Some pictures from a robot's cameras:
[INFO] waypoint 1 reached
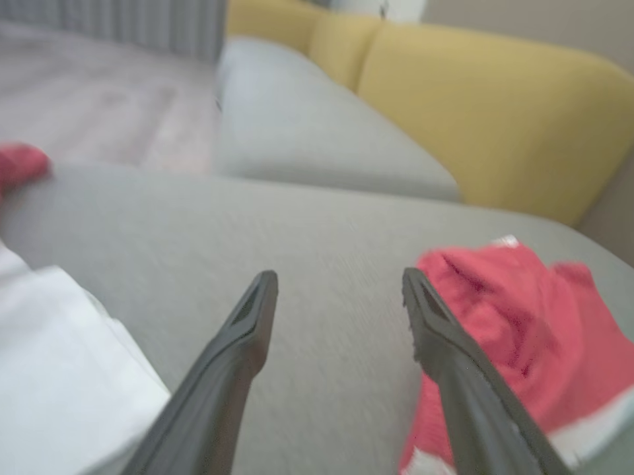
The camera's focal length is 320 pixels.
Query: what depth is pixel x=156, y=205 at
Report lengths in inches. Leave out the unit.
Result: 13.0
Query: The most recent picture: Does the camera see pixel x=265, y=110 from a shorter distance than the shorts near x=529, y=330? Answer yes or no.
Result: no
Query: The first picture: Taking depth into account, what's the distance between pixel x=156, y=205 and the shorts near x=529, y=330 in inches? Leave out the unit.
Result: 13.5
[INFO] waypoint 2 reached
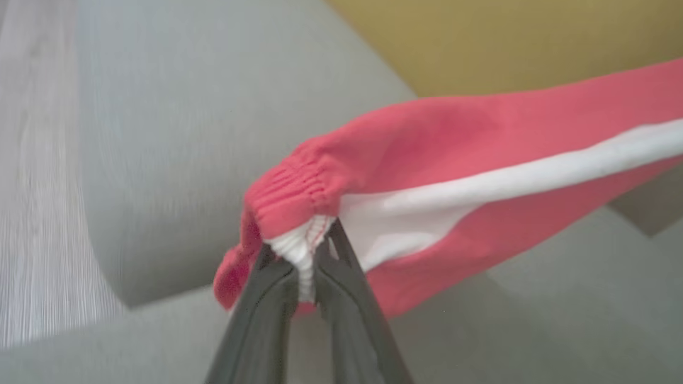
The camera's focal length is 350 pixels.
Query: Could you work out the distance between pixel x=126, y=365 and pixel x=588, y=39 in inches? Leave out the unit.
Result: 25.4
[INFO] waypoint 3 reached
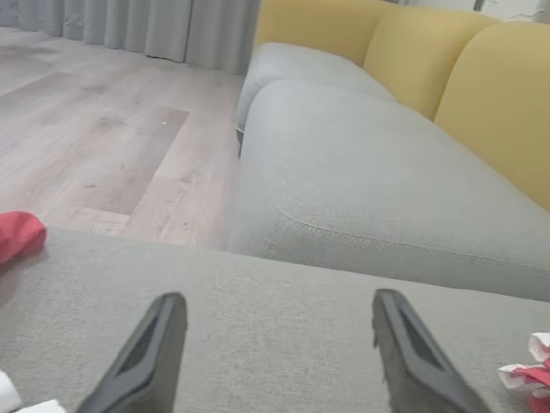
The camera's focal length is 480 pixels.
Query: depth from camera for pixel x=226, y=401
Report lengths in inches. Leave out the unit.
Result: 10.4
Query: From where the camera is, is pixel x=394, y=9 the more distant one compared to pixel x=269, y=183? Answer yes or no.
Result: yes
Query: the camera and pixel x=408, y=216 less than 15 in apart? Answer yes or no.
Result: no
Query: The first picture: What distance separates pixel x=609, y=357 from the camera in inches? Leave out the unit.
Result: 10.6
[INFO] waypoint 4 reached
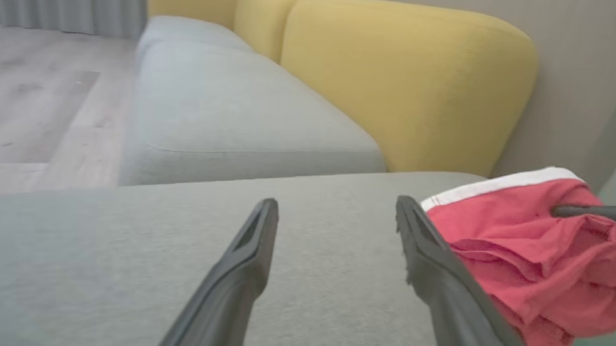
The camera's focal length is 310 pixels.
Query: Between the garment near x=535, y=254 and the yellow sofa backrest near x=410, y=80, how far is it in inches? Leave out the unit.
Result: 24.5
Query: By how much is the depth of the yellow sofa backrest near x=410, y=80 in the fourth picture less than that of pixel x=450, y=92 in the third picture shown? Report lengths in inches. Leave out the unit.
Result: 34.3
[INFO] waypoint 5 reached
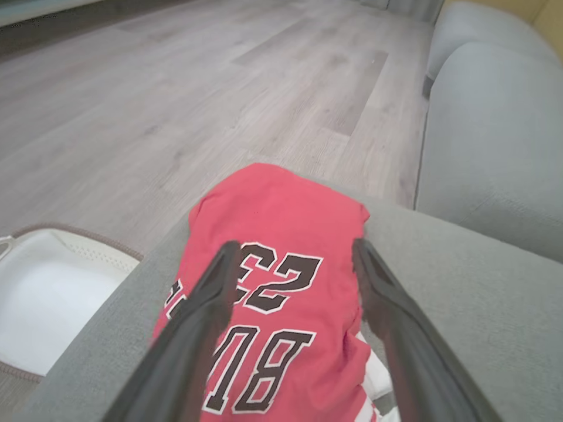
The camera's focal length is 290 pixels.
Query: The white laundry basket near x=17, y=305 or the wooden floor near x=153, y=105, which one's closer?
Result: white laundry basket
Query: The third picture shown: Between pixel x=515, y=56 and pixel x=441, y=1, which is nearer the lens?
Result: pixel x=515, y=56
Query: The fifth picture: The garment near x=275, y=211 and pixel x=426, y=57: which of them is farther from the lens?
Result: pixel x=426, y=57
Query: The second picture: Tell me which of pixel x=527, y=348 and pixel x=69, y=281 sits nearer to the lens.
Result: pixel x=527, y=348
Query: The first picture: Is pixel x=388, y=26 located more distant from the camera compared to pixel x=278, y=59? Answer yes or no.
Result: no
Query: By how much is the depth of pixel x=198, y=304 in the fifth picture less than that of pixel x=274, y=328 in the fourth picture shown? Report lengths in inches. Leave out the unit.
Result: 5.8
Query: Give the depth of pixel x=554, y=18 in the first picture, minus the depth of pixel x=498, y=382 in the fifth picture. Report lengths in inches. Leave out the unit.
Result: 29.5
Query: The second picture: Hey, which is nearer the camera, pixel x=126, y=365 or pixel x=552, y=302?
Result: pixel x=126, y=365
